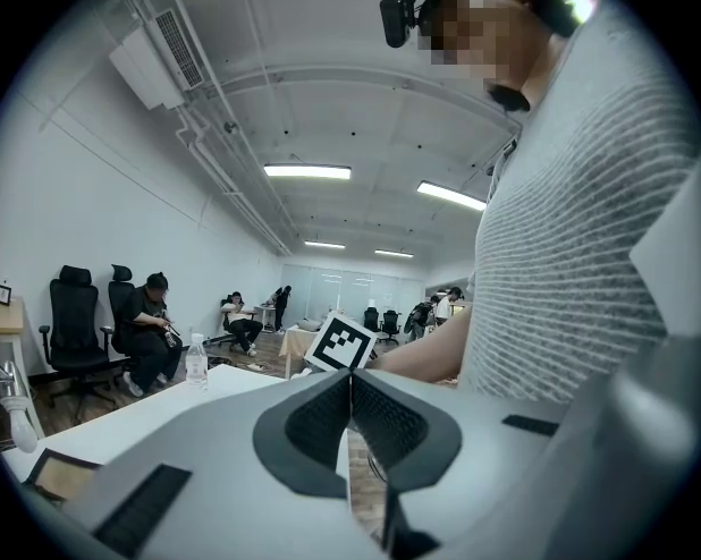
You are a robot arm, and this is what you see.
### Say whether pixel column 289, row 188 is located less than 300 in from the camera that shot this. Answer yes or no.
Yes.

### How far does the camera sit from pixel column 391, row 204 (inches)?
156.0 in.

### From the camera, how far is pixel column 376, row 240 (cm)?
590.6 cm.

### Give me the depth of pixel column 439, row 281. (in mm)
5280 mm.

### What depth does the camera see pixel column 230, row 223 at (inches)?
120.8 in.

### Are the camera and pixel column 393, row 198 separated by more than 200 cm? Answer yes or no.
Yes.

